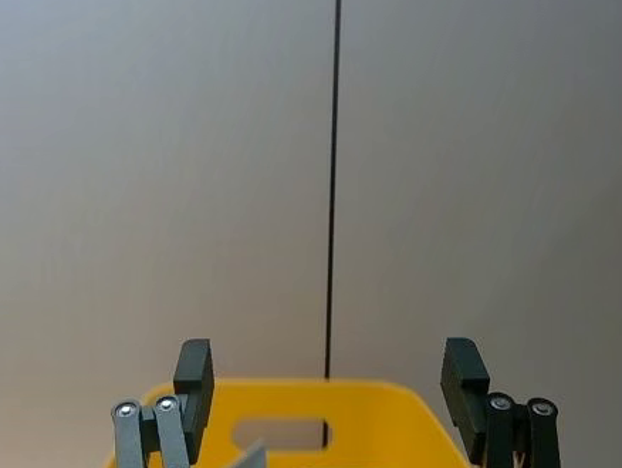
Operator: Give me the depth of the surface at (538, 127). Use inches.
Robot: Roughly 17.5 inches from the viewpoint.
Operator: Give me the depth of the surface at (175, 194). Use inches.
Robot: Roughly 16.6 inches from the viewpoint.
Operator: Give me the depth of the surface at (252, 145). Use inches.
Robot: Roughly 16.7 inches from the viewpoint.
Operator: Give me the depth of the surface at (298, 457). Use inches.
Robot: Roughly 17.2 inches from the viewpoint.
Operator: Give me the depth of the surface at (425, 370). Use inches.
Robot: Roughly 18.3 inches from the viewpoint.
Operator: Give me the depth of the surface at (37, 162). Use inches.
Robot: Roughly 16.0 inches from the viewpoint.
